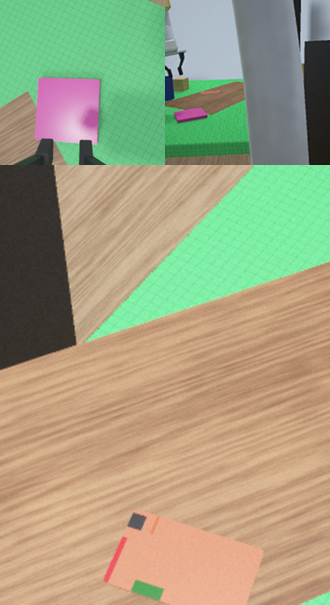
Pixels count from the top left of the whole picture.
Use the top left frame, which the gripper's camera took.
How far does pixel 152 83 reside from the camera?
273 mm

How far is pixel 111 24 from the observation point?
0.286 metres

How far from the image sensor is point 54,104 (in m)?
0.281

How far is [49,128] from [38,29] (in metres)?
0.134

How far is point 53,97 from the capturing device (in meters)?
0.282

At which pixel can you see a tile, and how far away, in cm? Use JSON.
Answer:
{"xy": [67, 110], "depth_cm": 27.8}

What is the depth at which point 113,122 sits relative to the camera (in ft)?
0.909

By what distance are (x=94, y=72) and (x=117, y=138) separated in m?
0.087

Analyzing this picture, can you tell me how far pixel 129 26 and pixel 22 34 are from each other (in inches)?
5.70

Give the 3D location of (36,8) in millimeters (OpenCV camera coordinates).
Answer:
(-63, -101, 304)

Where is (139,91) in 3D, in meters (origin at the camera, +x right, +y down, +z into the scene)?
(0.070, 0.011, 0.275)

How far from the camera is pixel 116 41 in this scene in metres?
0.284

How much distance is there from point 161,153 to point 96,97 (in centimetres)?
10.2

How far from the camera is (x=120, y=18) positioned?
0.285m

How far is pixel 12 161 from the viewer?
0.293 metres
